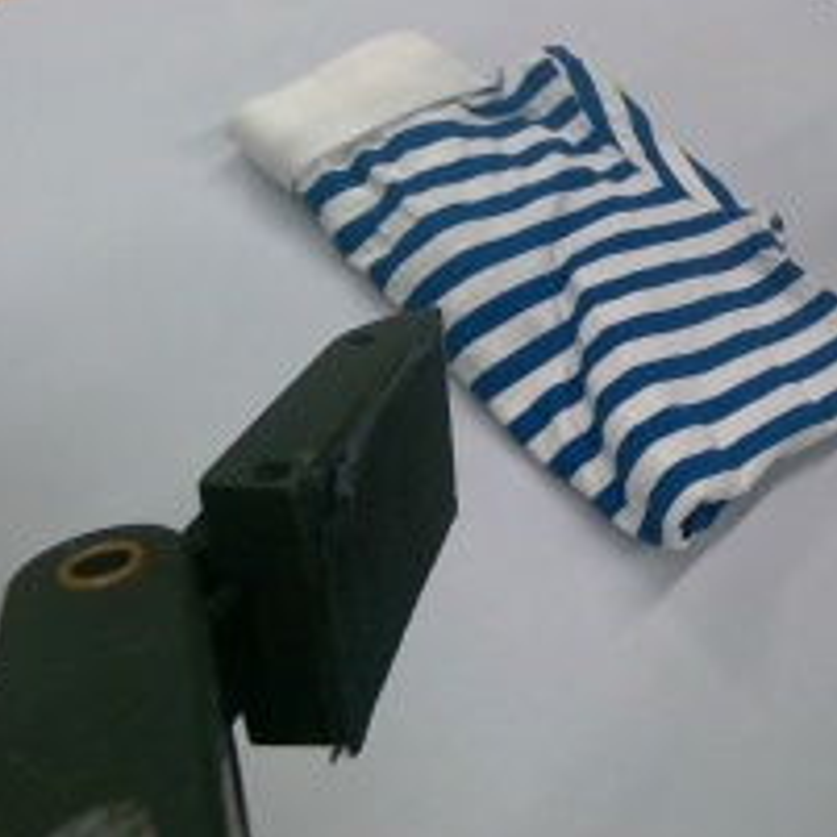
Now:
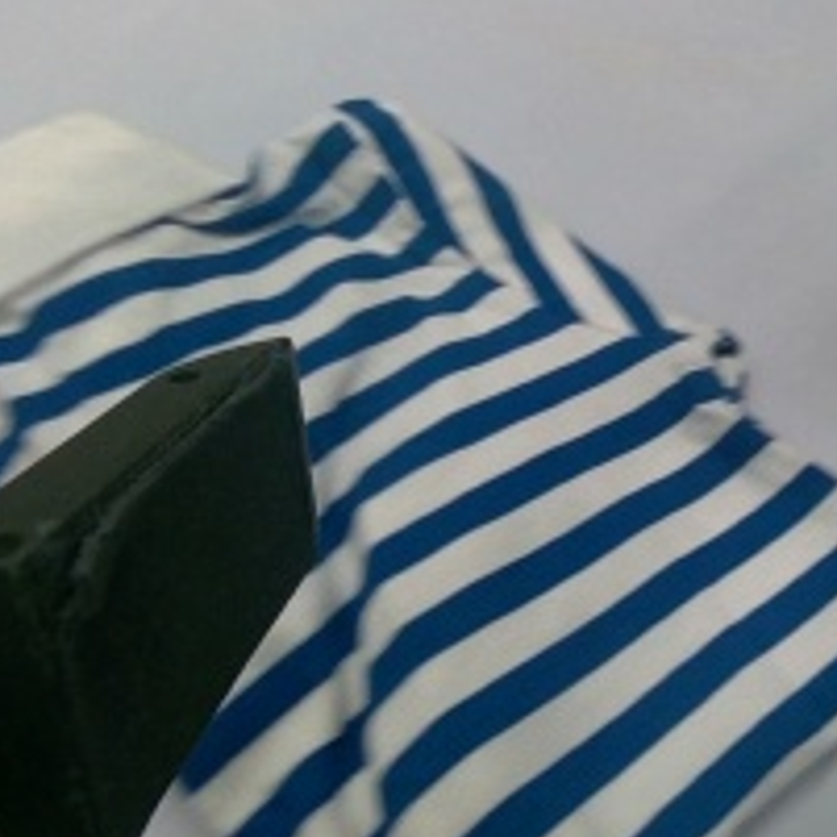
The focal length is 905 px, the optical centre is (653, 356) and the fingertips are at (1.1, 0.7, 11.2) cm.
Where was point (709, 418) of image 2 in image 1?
[767, 259]
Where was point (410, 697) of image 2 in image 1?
[610, 361]
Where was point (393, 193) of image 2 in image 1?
[576, 106]
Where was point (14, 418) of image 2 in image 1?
[386, 194]
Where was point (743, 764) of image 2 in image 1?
[784, 426]
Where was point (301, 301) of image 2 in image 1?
[531, 158]
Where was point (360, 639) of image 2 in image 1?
[578, 336]
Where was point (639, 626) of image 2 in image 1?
[726, 357]
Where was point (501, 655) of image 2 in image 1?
[657, 350]
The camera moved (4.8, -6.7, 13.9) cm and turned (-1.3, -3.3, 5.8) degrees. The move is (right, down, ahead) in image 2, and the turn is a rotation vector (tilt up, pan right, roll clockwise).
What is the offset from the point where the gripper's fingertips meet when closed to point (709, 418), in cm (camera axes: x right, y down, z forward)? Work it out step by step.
In image 1: (767, 259)
Lens distortion: small
Corrected for the turn = (767, 259) rotated by (1.3, 3.3, -5.8) degrees = (809, 223)
Parallax in y = 223 - 418 = -195 px
Pixels from centre = 223 - 356 = -133 px
Depth = (focal length · move down - pixels from centre · move ahead) / parallax = (905 · (-6.7) - (-133) · 13.9) / (-195) = (-6063.5 - (-1848.7)) / (-195) = -4214.8 / (-195) = 21.6 cm
Right of the camera = (x - centre x) · depth / focal length = (709 - 653) · 21.6 / 905 = 1.3 cm
Down from the camera = (y - centre y) · depth / focal length = (418 - 356) · 21.6 / 905 = 1.5 cm
From the fingertips = (right, down, depth) - fingertips = (1.3, 1.5, 21.6) - (1.1, 0.7, 11.2) = (0.2, 0.8, 10.4) cm
Between the fingers? no
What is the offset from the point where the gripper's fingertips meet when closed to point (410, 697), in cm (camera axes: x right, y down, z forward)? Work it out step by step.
In image 1: (610, 361)
Lens distortion: small
Corrected for the turn = (610, 361) rotated by (1.3, 3.3, -5.8) degrees = (662, 342)
Parallax in y = 342 - 697 = -355 px
Pixels from centre = 342 - 356 = -14 px
Depth = (focal length · move down - pixels from centre · move ahead) / parallax = (905 · (-6.7) - (-14) · 13.9) / (-355) = (-6063.5 - (-194.6)) / (-355) = -5868.9 / (-355) = 16.5 cm
Right of the camera = (x - centre x) · depth / focal length = (410 - 653) · 16.5 / 905 = -4.4 cm
Down from the camera = (y - centre y) · depth / focal length = (697 - 356) · 16.5 / 905 = 6.2 cm
From the fingertips = (right, down, depth) - fingertips = (-4.4, 6.2, 16.5) - (1.1, 0.7, 11.2) = (-5.5, 5.5, 5.3) cm
Between the fingers? no
